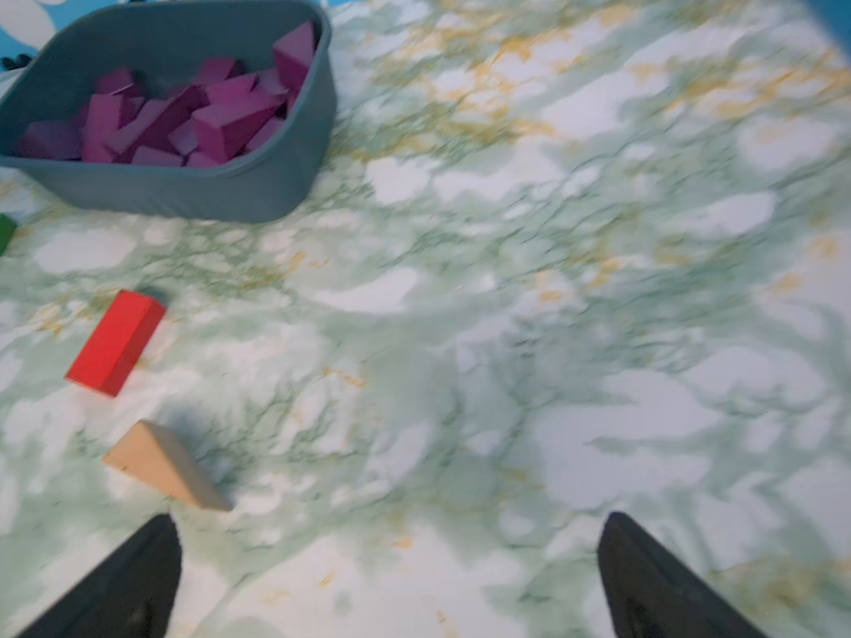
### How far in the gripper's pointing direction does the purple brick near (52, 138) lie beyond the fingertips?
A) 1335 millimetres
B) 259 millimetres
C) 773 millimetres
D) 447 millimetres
B

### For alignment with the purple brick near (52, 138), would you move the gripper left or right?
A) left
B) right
A

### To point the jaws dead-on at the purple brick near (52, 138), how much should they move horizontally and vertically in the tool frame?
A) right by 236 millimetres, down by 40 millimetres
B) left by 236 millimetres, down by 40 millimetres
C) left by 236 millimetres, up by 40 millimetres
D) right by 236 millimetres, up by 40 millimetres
C

